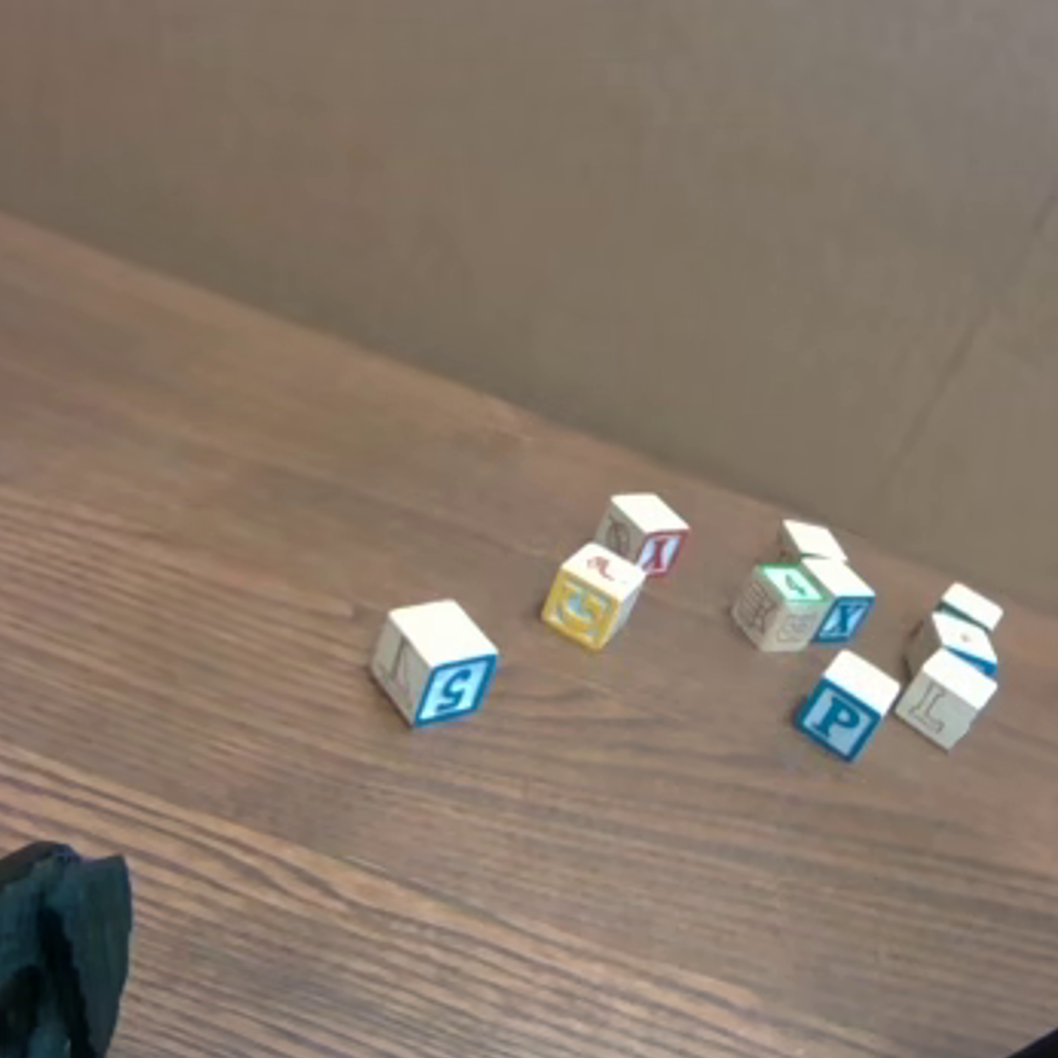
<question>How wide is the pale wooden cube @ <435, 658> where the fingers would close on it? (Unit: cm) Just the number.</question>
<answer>3.8</answer>
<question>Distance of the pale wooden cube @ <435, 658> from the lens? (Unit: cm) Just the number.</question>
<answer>34.2</answer>
